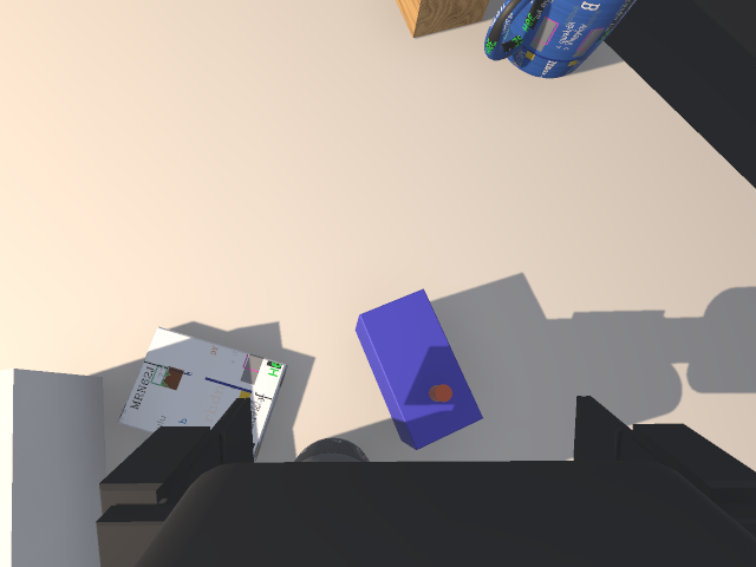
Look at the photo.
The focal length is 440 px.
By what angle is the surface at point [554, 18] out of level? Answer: 89°.
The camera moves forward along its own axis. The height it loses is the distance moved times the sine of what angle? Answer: 74°.
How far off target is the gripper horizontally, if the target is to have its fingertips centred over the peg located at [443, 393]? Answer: 23 mm.
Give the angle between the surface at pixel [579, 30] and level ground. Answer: 88°.
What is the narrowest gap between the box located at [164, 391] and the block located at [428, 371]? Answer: 41 mm.
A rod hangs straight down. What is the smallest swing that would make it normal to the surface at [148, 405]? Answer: 0°.
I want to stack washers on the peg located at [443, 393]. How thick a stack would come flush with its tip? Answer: 13 mm.
